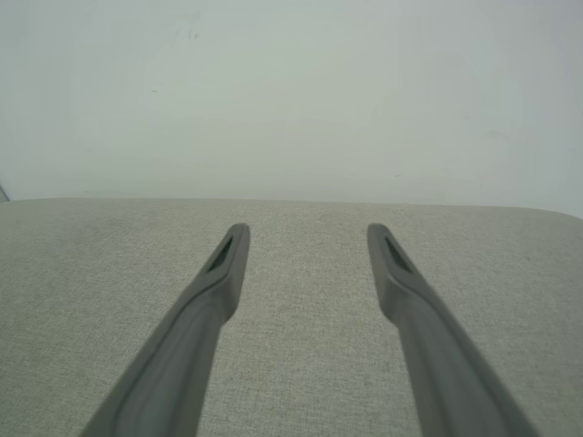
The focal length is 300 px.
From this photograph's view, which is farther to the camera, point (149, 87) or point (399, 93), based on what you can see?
point (149, 87)

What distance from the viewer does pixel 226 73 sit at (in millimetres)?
556

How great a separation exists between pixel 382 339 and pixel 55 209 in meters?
0.575

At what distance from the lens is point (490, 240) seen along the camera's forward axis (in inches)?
14.03

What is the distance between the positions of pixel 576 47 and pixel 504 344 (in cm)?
51.8

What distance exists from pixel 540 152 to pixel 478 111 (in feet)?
0.491

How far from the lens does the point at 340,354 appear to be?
0.238 metres

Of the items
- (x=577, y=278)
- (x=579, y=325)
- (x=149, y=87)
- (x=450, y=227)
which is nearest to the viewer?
(x=579, y=325)

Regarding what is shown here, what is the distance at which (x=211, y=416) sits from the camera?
0.685 ft

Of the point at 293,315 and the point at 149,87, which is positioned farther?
the point at 149,87

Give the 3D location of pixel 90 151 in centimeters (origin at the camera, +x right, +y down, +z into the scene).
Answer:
(-46.5, -15.6, 69.6)

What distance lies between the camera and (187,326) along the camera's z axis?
0.071m

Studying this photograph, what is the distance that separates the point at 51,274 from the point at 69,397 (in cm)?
18.0

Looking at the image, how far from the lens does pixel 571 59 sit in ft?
1.463

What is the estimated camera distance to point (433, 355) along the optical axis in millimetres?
62

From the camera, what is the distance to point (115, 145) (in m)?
0.678

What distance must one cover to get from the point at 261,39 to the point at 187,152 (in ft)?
0.910

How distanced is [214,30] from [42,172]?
1.924 ft

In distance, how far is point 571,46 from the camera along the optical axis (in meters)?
0.437

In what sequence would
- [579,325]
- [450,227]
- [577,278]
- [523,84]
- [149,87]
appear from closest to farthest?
[579,325], [577,278], [450,227], [523,84], [149,87]

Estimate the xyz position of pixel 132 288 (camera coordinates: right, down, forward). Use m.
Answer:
(-0.168, 0.074, 0.321)

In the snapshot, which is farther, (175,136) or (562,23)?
(175,136)

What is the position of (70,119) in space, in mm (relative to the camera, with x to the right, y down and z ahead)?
(-491, -220, 663)
